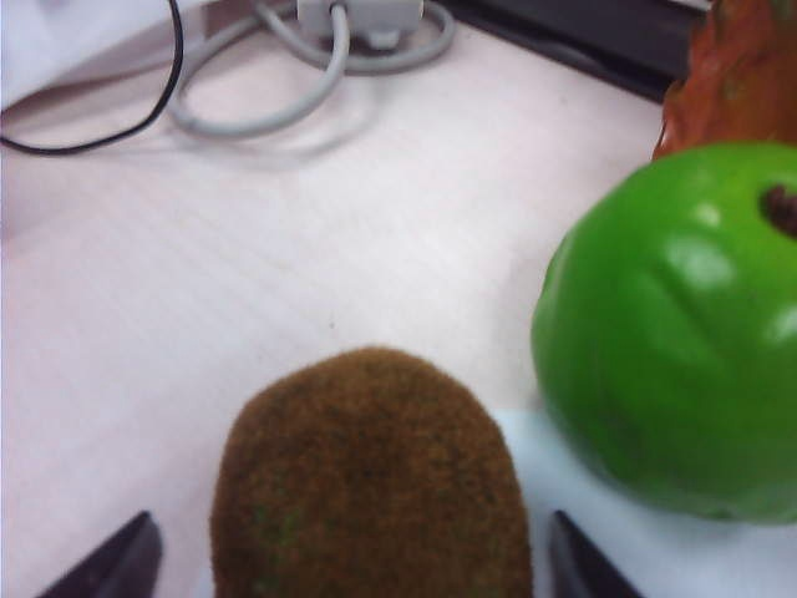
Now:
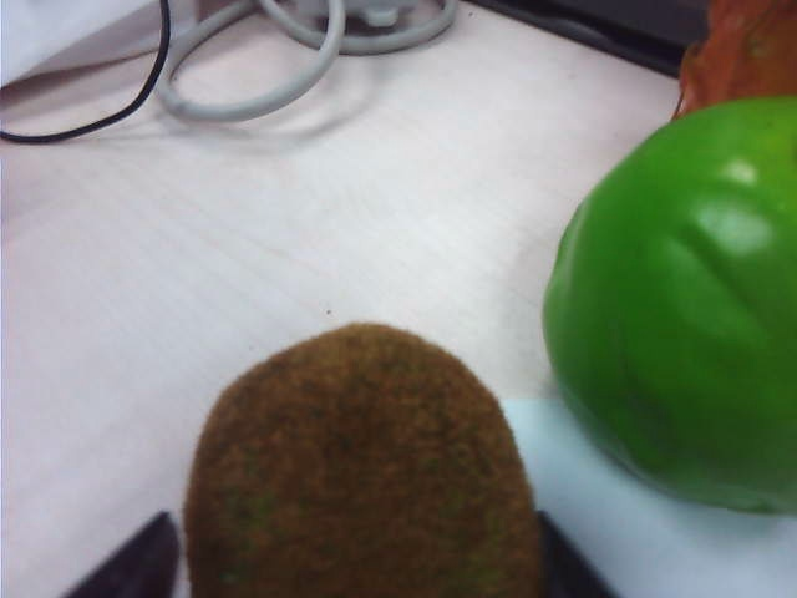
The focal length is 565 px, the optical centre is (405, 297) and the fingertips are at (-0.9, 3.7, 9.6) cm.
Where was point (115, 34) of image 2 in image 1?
[126, 49]
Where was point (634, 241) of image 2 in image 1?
[611, 273]
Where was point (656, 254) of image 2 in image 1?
[631, 286]
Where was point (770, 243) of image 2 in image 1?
[730, 280]
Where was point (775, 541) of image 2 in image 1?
[735, 545]
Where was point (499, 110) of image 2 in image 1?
[495, 132]
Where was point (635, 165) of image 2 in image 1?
[614, 204]
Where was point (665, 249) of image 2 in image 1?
[638, 281]
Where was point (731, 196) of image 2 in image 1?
[698, 236]
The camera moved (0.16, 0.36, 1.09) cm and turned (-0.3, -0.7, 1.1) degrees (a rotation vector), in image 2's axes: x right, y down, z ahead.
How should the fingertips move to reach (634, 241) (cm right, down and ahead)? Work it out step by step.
Same point in image 1: (611, 273)
Lens distortion: small
With the camera's turn undone = (611, 273) rotated by (0.3, 0.7, -1.1) degrees = (618, 266)
Disparity in y = 266 - 241 = 25 px
Pixels from centre = 266 - 297 = -31 px
Depth = (focal length · move down - pixels from centre · move ahead) / disparity = (565 · 0.36 - (-31) · 1.09) / 25 = (203.4 - (-33.79)) / 25 = 237.19 / 25 = 9.5 cm
Right of the camera = (x - centre x) · depth / focal length = (634 - 405) · 9.5 / 565 = 3.9 cm
Down from the camera = (y - centre y) · depth / focal length = (241 - 297) · 9.5 / 565 = -0.9 cm
From the fingertips = (right, down, depth) - fingertips = (3.9, -0.9, 9.5) - (-0.9, 3.7, 9.6) = (4.8, -4.6, -0.1) cm
Between the fingers? no
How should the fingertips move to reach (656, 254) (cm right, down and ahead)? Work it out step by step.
Same point in image 1: (631, 286)
Lens distortion: small
With the camera's turn undone = (631, 286) rotated by (0.3, 0.7, -1.1) degrees = (639, 279)
Disparity in y = 279 - 254 = 25 px
Pixels from centre = 279 - 297 = -18 px
Depth = (focal length · move down - pixels from centre · move ahead) / disparity = (565 · 0.36 - (-18) · 1.09) / 25 = (203.4 - (-19.62)) / 25 = 223.02 / 25 = 8.9 cm
Right of the camera = (x - centre x) · depth / focal length = (656 - 405) · 8.9 / 565 = 4.0 cm
Down from the camera = (y - centre y) · depth / focal length = (254 - 297) · 8.9 / 565 = -0.7 cm
From the fingertips = (right, down, depth) - fingertips = (4.0, -0.7, 8.9) - (-0.9, 3.7, 9.6) = (4.9, -4.4, -0.7) cm
Between the fingers? no
